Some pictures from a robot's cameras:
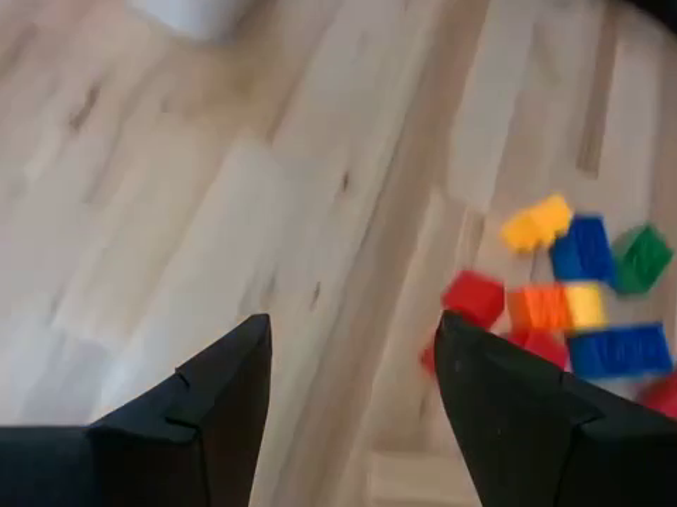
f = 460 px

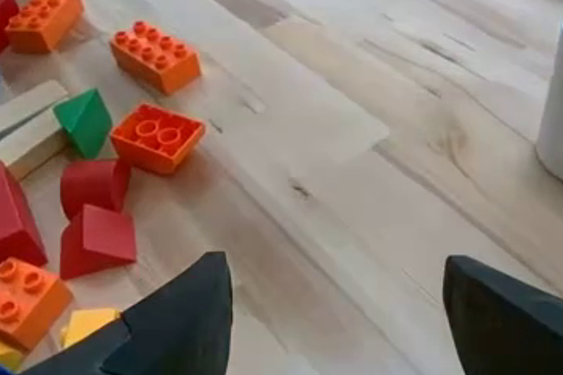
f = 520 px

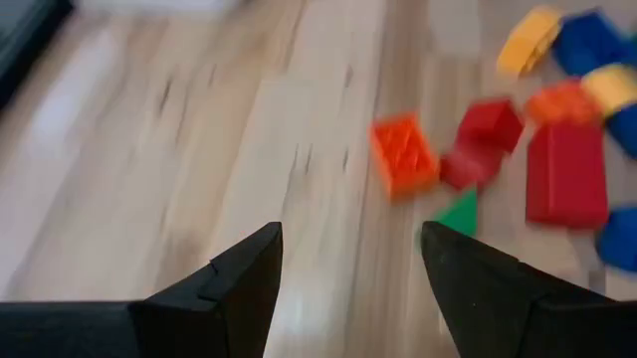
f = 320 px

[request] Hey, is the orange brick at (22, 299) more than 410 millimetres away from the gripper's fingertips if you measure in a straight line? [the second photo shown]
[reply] No.
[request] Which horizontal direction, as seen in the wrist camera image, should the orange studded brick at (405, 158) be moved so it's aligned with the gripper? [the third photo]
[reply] Left.
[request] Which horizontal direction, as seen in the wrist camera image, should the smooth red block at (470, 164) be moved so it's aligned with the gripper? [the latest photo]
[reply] Left.
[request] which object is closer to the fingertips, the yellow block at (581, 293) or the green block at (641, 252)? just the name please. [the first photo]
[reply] The yellow block.
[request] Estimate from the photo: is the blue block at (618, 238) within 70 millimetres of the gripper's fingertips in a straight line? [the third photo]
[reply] No.
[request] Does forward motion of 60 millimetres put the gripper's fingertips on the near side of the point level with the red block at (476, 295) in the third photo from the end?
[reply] Yes.
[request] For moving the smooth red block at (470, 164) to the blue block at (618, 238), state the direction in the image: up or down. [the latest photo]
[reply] Down.
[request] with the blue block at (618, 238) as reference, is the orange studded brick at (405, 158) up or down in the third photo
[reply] Up.
